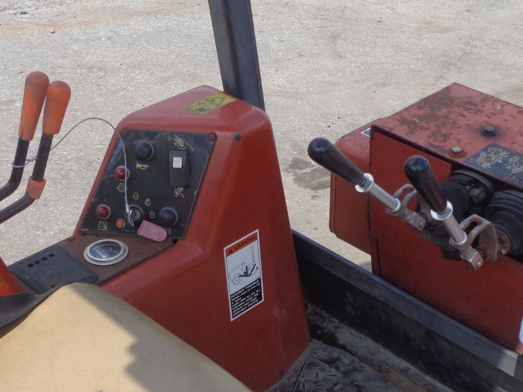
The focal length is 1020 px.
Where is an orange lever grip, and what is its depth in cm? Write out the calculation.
Location: (31, 104)
Edges: (25, 139), (38, 72)
Size in the image = √((38 - 25)² + (139 - 72)²) = 68 px
Actual size ≈ 10.6 cm
Distance from the camera = focal length × actual size / size in the image = 1020 × 10.6 / 68 = 159.0 cm
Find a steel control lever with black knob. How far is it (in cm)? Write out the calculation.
Location: (439, 207)
Edges: (410, 158), (478, 267)
Size in the image = √((478 - 410)² + (267 - 158)²) = 128 px
Actual size ≈ 17.6 cm
Distance from the camera = focal length × actual size / size in the image = 1020 × 17.6 / 128 = 140.2 cm
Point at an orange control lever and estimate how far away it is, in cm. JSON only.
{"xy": [41, 153], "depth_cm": 166.5}
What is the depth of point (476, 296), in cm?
174.1
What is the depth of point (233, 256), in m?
1.79
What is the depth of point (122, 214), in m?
1.78
